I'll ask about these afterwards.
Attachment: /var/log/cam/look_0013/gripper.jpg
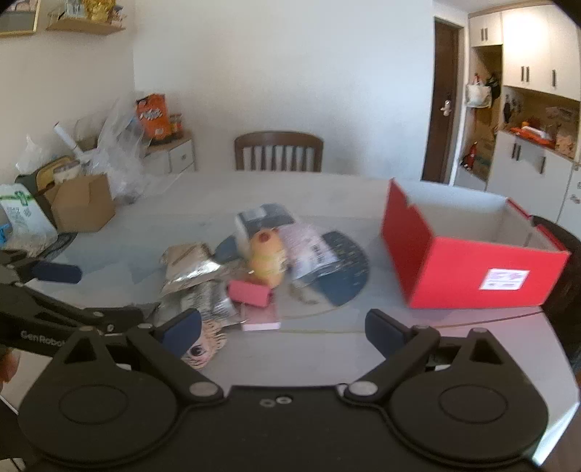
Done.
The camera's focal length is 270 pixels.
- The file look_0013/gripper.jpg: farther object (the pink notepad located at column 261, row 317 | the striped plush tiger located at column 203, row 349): pink notepad
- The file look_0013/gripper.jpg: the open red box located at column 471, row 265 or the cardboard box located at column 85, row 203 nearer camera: open red box
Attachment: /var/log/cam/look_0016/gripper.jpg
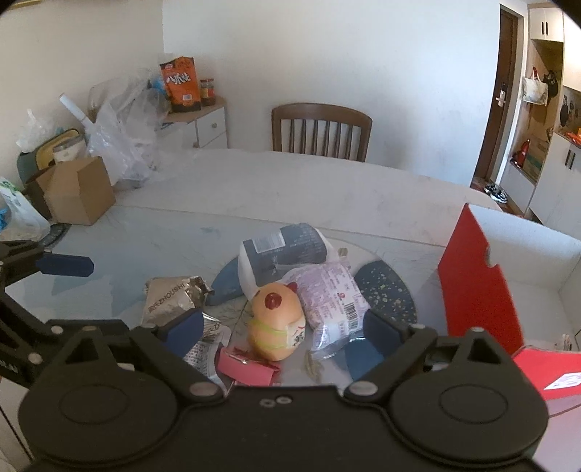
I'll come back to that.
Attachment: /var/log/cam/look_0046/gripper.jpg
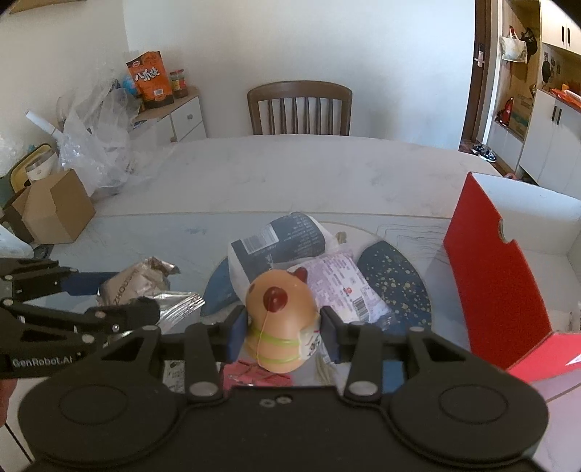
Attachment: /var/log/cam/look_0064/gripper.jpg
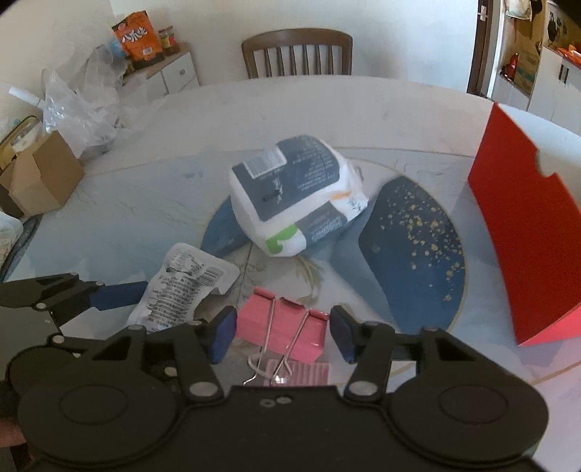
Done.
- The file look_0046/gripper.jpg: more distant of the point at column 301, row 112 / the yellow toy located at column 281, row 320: point at column 301, row 112
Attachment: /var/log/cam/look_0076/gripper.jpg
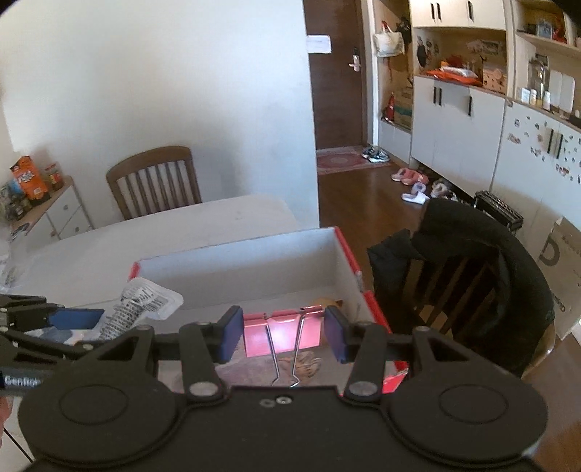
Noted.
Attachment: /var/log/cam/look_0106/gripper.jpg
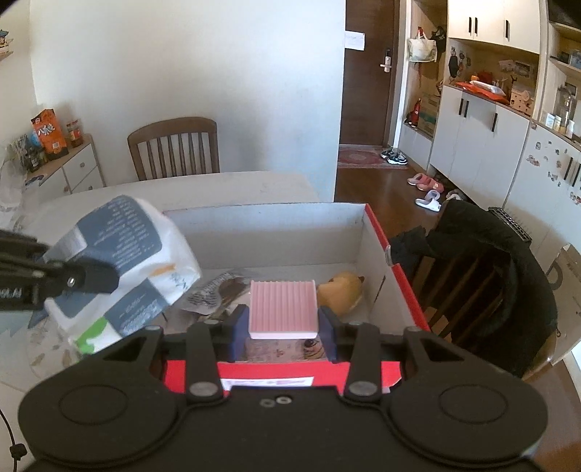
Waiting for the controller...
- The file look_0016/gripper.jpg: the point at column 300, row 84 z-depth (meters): 1.067
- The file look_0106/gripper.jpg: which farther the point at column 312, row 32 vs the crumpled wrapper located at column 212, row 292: point at column 312, row 32
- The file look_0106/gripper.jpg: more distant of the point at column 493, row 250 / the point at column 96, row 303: point at column 493, row 250
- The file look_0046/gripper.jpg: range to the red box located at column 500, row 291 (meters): 0.178
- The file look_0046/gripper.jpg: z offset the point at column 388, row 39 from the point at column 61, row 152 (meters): 0.462
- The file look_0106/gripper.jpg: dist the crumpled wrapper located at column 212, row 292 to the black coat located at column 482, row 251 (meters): 0.520
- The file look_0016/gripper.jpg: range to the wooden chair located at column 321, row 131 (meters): 1.186
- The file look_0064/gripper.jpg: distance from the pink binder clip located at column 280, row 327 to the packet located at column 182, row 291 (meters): 0.096
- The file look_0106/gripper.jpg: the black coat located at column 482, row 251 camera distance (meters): 0.455
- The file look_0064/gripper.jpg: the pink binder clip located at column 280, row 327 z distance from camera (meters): 0.144
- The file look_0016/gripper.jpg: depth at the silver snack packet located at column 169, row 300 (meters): 0.244
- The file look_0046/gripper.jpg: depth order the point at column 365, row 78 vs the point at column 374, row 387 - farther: point at column 365, row 78
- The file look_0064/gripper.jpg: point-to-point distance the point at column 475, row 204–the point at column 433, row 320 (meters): 0.155
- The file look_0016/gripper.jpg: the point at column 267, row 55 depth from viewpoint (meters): 0.999
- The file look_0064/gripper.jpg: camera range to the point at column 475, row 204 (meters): 0.244
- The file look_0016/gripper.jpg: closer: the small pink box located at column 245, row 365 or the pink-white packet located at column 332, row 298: small pink box
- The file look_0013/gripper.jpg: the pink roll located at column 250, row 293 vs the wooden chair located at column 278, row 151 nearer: pink roll
